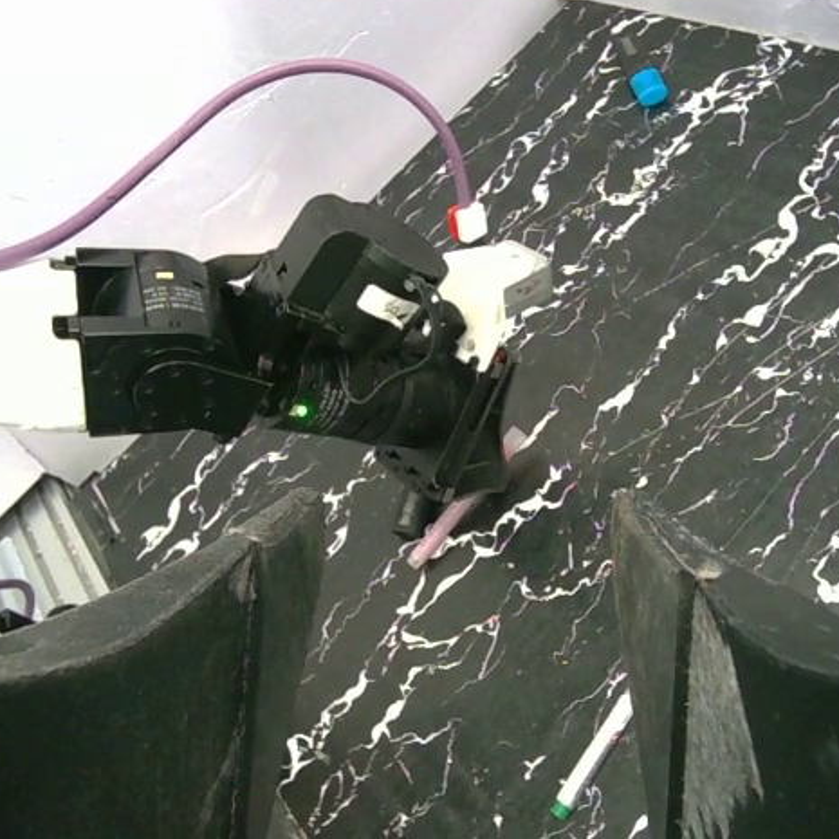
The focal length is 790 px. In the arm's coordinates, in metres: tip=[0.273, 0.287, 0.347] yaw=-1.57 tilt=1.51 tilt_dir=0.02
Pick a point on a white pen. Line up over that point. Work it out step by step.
White pen: at (614, 726)
Where the gripper would land: (748, 800)
Gap right in the image ≈ -0.064 m
Gap up in the image ≈ 0.043 m
Image right, in the arm's axes = (cos(yaw), sin(yaw)) = (cos(-1.57), sin(-1.57)) = (0.001, -1.000)
Image up, in the arm's axes = (-sin(yaw), cos(yaw)) = (1.000, 0.001)
Move = gap right * image right + gap up * image up = -0.064 * (0.001, -1.000) + 0.043 * (1.000, 0.001) = (0.043, 0.064) m
New position = tip + move = (0.273, 0.287) + (0.043, 0.064) = (0.316, 0.351) m
Distance to move = sqrt(0.043^2 + 0.064^2) = 0.077 m
Already lined up (within 0.02 m)? 0.077 >= 0.02, so no
